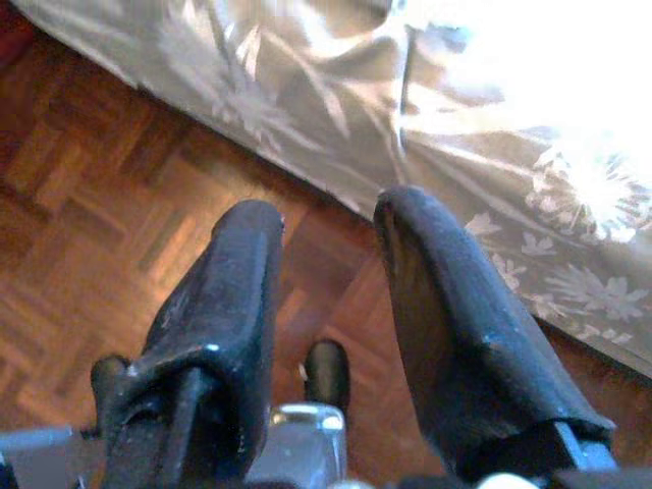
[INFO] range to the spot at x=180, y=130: 71.8cm
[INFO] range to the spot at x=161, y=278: 71.2cm
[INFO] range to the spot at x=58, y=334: 71.4cm
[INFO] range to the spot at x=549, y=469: 6.2cm
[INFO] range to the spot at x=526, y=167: 28.6cm
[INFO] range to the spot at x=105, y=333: 70.9cm
